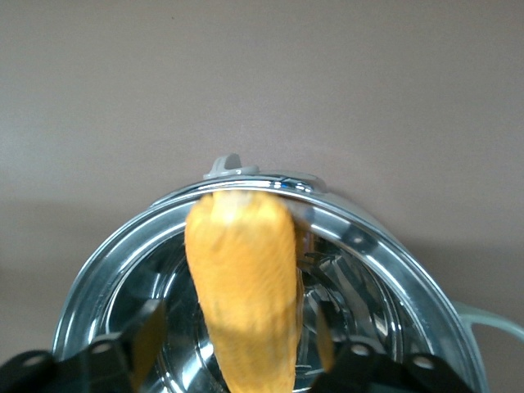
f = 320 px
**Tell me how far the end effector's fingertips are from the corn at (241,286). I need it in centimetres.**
Roughly 2.5 cm.

